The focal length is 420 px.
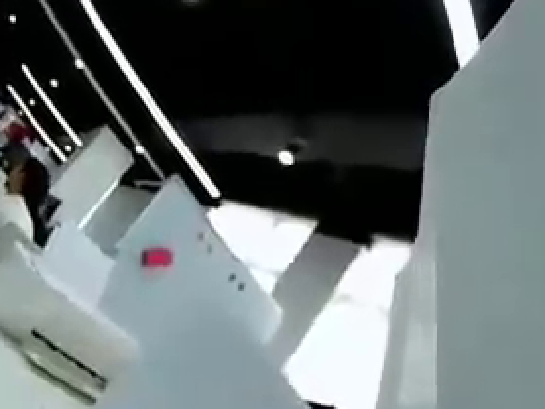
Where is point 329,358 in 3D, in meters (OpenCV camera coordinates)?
(0.390, 1.123, 2.866)

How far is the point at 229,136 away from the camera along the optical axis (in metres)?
3.949

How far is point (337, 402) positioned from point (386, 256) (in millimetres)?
1303

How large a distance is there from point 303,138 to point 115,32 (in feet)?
7.871

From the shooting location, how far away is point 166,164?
525.2cm

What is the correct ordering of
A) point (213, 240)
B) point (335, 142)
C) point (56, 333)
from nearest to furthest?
1. point (56, 333)
2. point (213, 240)
3. point (335, 142)

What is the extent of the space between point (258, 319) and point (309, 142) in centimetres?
192.0

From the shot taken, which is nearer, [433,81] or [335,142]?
[433,81]

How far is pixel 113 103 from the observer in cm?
503.7

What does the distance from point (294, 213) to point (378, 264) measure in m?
1.167

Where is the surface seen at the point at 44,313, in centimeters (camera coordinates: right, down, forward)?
(-48.5, 19.5, 74.3)

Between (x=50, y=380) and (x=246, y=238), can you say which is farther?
(x=246, y=238)

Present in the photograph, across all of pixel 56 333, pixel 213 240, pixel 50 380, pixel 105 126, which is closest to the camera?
pixel 50 380

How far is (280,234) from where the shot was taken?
4.162 m

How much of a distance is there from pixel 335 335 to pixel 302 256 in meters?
0.944

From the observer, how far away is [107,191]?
548.9 centimetres

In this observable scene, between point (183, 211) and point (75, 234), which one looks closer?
point (75, 234)

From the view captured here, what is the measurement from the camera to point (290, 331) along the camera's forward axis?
3200 millimetres

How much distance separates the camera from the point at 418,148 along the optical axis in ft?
8.678

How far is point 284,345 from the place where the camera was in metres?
3.128

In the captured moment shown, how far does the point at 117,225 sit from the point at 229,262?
4.311 m

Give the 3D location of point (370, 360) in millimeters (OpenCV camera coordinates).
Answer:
(663, 1093, 2696)

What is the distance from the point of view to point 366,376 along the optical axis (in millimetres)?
2628
